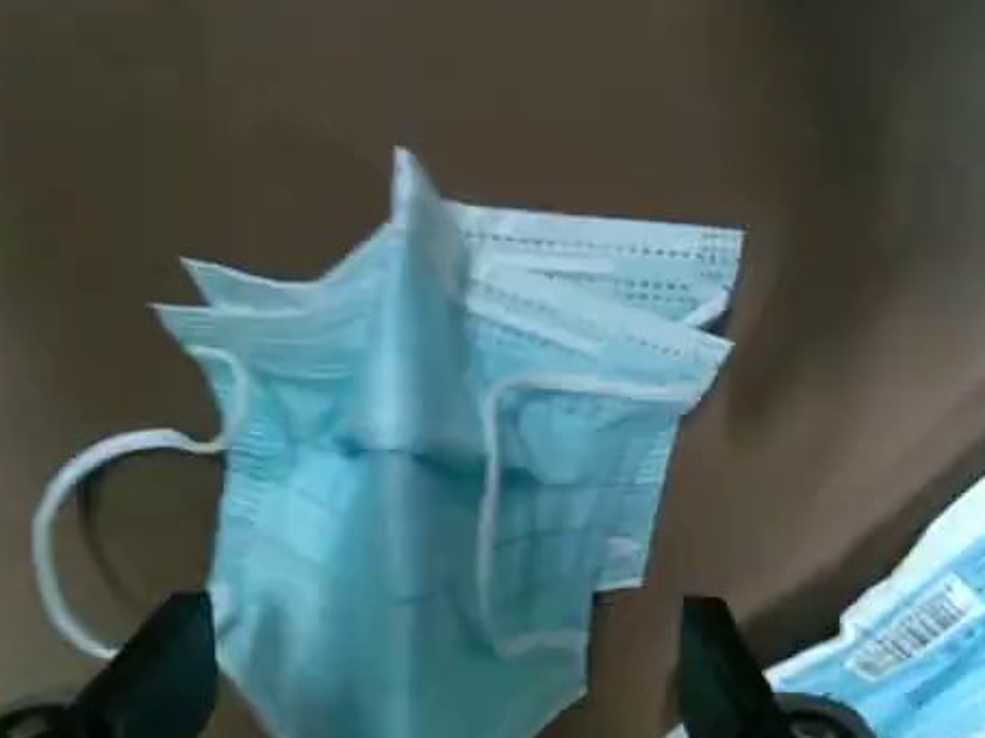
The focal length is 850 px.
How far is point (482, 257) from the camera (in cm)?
16.4
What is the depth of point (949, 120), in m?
0.161
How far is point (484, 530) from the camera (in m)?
0.175
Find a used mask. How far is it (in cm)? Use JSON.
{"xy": [445, 430], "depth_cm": 16.5}
